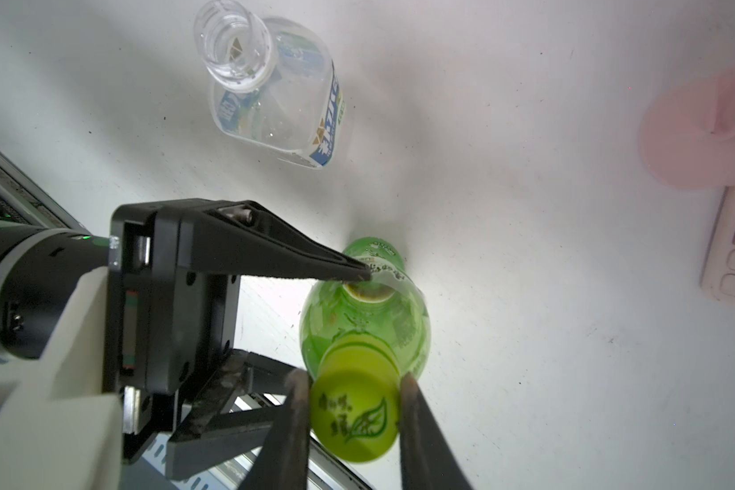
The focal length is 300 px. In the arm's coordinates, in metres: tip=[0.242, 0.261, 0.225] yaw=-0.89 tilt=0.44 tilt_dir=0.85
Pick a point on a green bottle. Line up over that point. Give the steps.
Green bottle: pixel (365, 322)
Going straight down, the gripper lands at: (354, 392)
Error right in the image ~ 0.002 m
Error up in the image ~ 0.009 m
Image right, in the arm's axes = (cos(yaw), sin(yaw)) = (cos(-0.89), sin(-0.89)) = (0.629, -0.777)
Image up, in the arm's axes = (-sin(yaw), cos(yaw)) = (0.777, 0.629)
Move = error right * image right + error up * image up = 0.002 * (0.629, -0.777) + 0.009 * (0.777, 0.629) = (0.008, 0.004) m
Target = tip + move = (0.242, 0.261) + (0.008, 0.004) = (0.250, 0.265) m
Length of the move = sqrt(0.008**2 + 0.004**2) = 0.009 m
Lined up already (within 0.02 m)? 0.009 < 0.02, so yes
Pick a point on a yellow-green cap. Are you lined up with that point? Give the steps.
Yellow-green cap: pixel (356, 385)
Going straight down, the gripper lands at: (354, 392)
Error right in the image ~ 0.002 m
Error up in the image ~ 0.005 m
Image right, in the arm's axes = (cos(yaw), sin(yaw)) = (cos(-0.89), sin(-0.89)) = (0.629, -0.777)
Image up, in the arm's axes = (-sin(yaw), cos(yaw)) = (0.777, 0.629)
Move = error right * image right + error up * image up = 0.002 * (0.629, -0.777) + 0.005 * (0.777, 0.629) = (0.005, 0.002) m
Target = tip + move = (0.242, 0.261) + (0.005, 0.002) = (0.247, 0.263) m
Length of the move = sqrt(0.005**2 + 0.002**2) = 0.005 m
Lined up (within 0.02 m)? 0.005 < 0.02, so yes
